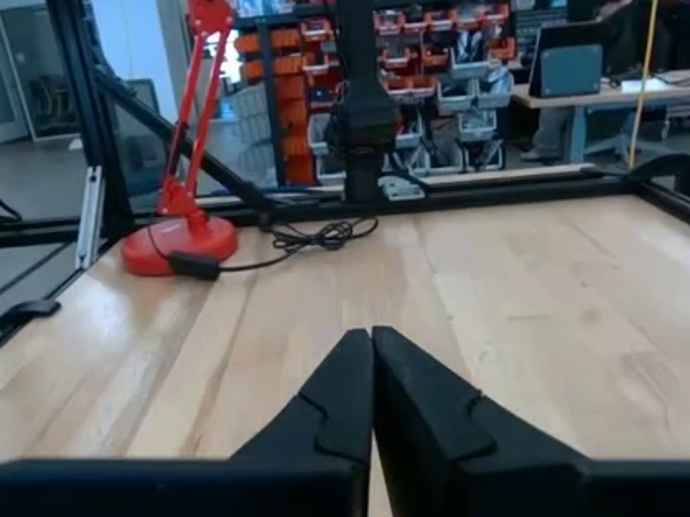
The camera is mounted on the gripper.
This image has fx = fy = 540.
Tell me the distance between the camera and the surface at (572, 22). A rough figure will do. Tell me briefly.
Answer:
86 in, roughly.
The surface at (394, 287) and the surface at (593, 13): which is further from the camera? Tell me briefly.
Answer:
That would be the surface at (593, 13).
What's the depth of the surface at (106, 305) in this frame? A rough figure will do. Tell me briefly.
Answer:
Roughly 18 in from the viewpoint.
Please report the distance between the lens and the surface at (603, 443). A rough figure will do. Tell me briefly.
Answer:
About 11 in from the camera.
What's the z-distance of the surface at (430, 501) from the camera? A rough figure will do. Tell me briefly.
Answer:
It's roughly 3 in from the lens.
